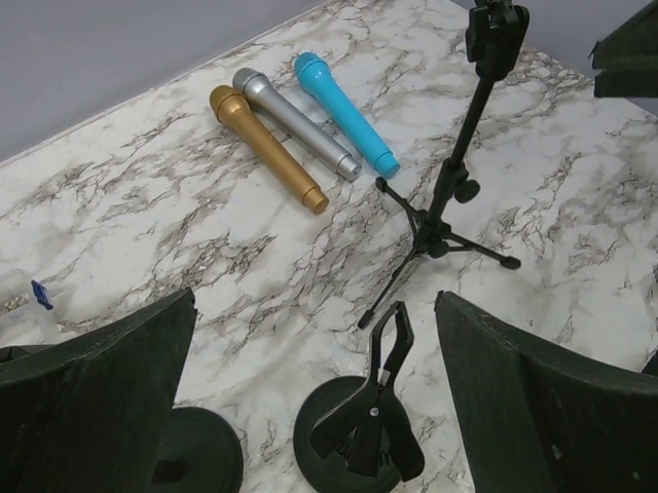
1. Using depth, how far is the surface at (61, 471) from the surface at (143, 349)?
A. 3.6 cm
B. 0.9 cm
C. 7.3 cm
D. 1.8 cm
A. 3.6 cm
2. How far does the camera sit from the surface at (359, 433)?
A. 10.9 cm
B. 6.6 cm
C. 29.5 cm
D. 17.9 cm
D. 17.9 cm
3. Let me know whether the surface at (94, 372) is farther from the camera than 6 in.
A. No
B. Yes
A. No
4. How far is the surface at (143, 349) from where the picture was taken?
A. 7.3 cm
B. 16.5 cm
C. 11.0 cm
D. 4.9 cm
C. 11.0 cm
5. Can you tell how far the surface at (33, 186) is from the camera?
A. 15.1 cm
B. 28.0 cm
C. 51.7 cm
C. 51.7 cm
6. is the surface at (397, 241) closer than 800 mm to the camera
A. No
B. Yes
B. Yes
